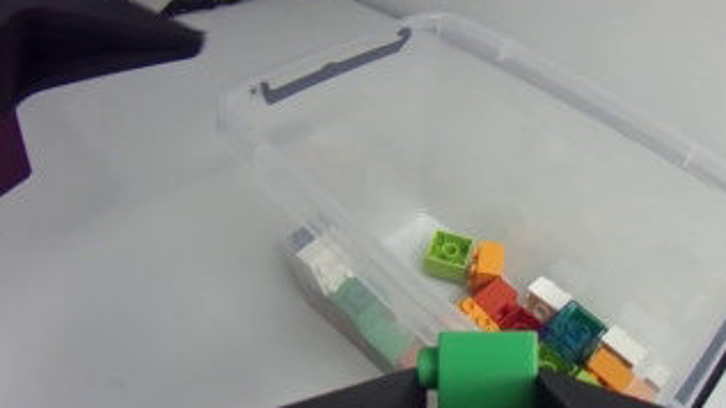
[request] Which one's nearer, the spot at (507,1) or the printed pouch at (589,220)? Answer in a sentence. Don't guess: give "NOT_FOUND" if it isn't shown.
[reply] NOT_FOUND
